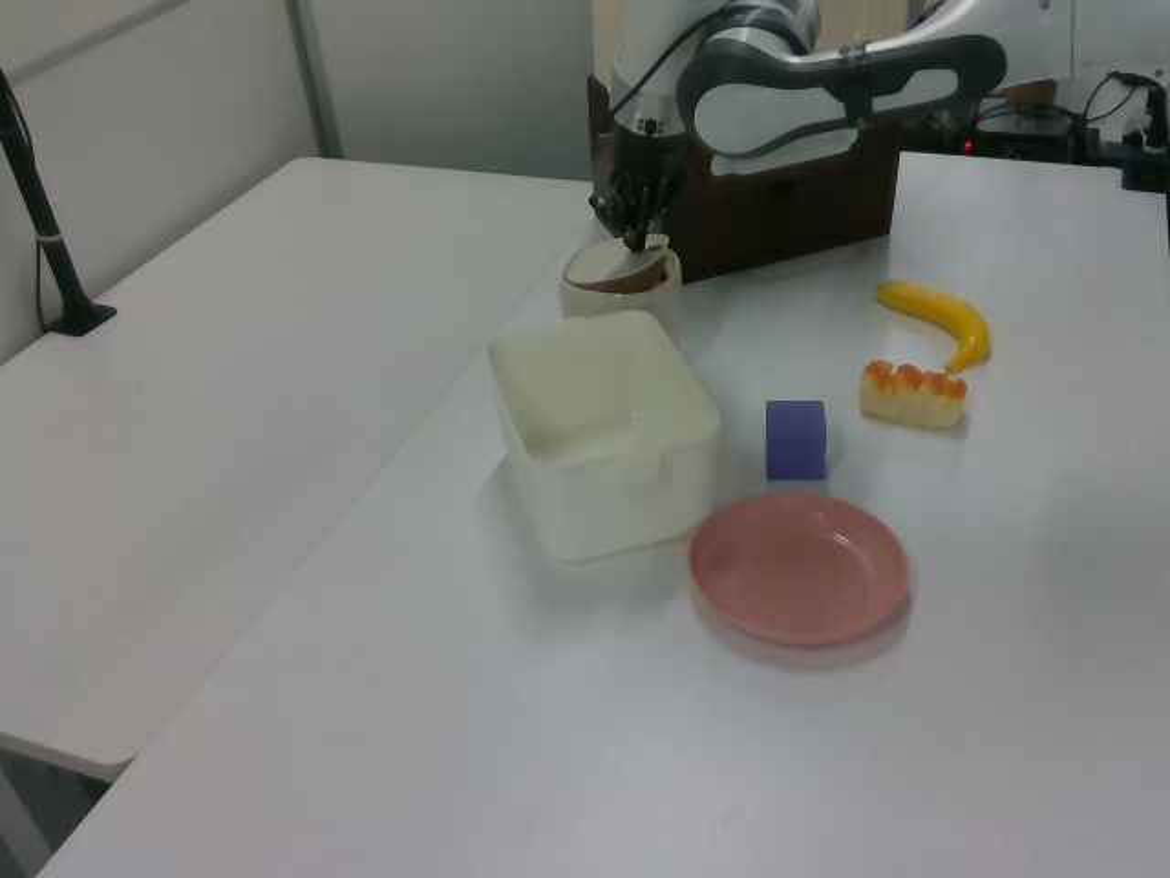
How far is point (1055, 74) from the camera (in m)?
0.90
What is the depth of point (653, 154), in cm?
109.7
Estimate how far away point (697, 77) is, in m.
0.93
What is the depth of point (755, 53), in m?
0.92
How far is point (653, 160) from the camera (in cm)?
110.1
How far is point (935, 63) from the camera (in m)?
0.87
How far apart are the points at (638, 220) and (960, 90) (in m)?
0.39
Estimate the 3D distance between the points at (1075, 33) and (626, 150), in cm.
41.9
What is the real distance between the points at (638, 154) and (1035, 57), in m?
0.37
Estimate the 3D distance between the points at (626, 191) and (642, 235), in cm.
8.6
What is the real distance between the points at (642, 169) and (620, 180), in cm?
3.1
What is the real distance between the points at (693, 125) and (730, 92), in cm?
4.7
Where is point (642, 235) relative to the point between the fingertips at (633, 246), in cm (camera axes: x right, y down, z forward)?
0.9, -0.8, -2.4
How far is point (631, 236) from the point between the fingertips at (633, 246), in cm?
2.9
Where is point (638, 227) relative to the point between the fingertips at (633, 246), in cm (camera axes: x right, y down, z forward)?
0.4, -1.2, -4.4
